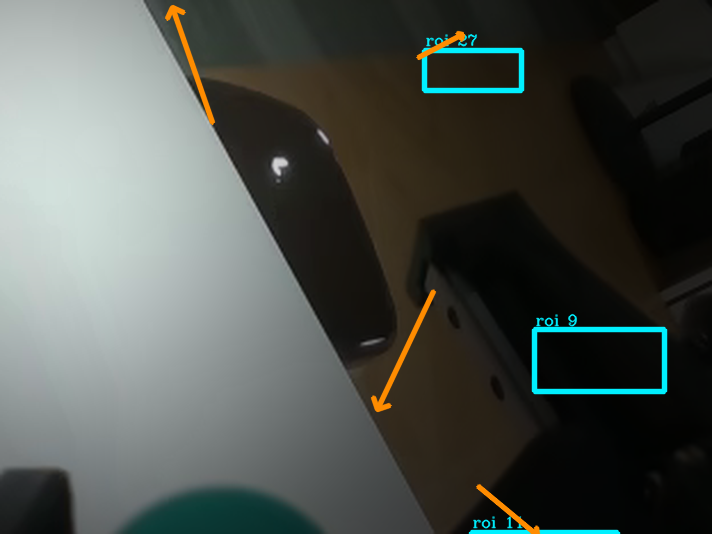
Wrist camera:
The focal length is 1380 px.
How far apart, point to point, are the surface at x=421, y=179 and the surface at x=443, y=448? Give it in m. Approx. 0.68 meters.
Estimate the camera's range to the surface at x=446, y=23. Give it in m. Approx. 3.24 meters.
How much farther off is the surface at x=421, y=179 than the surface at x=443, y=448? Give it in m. Approx. 0.49 meters.
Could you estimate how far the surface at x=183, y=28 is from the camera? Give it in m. Approx. 2.34 meters.
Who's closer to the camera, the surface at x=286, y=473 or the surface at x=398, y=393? The surface at x=286, y=473.
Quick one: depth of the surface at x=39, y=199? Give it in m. Approx. 0.56 meters.
